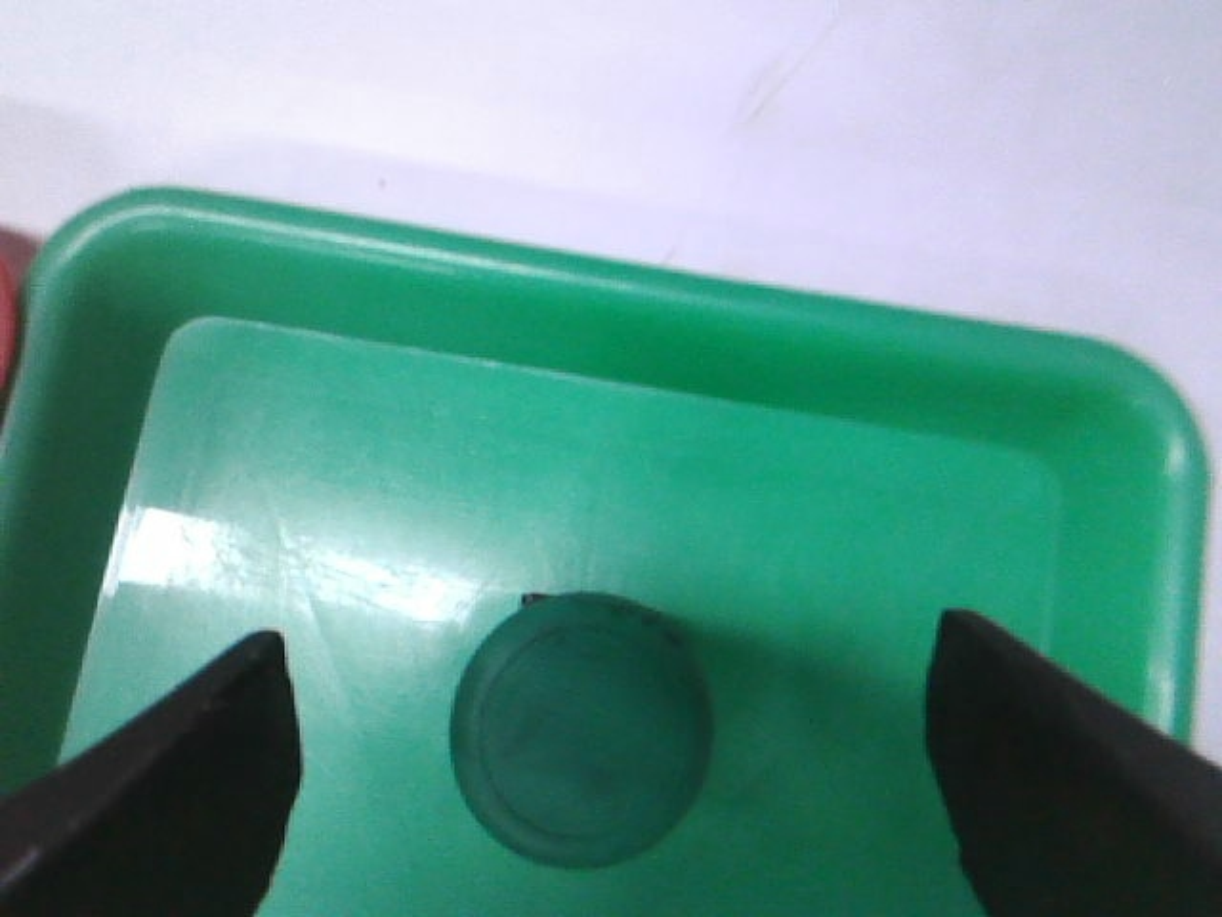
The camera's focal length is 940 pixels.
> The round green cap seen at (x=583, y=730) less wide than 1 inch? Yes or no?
No.
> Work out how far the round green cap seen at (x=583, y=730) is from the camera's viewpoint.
5.6 inches.
